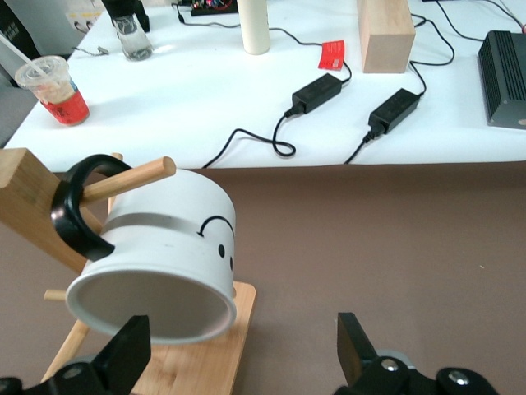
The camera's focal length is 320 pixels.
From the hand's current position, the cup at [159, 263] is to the left.
